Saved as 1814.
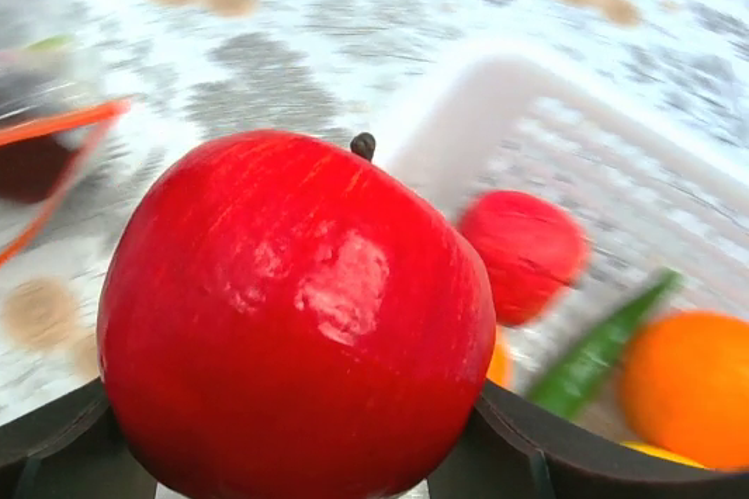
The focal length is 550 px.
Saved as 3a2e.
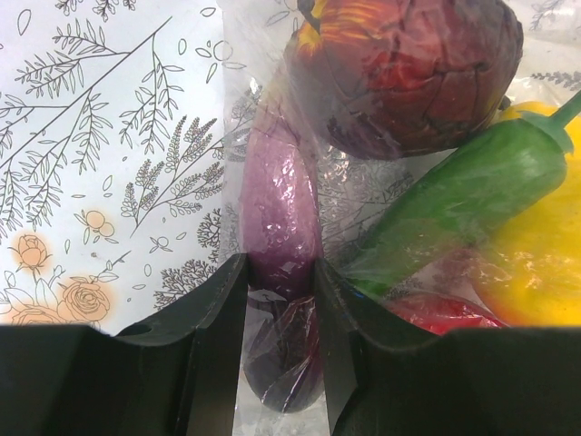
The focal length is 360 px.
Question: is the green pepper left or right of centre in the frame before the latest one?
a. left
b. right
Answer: b. right

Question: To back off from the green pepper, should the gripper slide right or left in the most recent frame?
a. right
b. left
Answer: b. left

